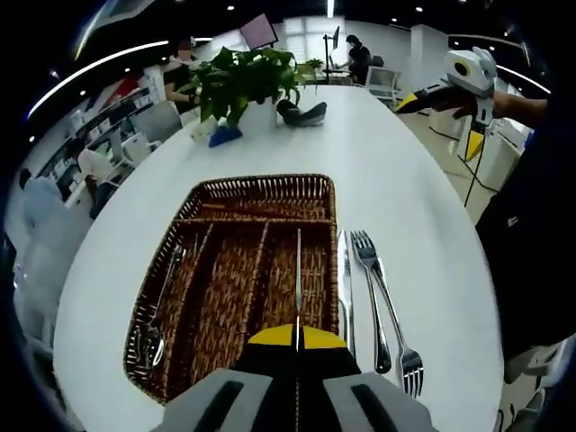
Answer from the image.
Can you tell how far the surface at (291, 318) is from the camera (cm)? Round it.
Maybe 20 cm.
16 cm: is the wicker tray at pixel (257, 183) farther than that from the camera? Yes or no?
yes
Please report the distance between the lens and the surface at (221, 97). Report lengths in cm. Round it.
It's about 37 cm away.
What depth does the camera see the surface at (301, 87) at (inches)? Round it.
That's 45 in.
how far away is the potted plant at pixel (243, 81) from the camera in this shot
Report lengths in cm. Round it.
Depth: 35 cm.
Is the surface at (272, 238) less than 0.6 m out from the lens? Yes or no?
yes
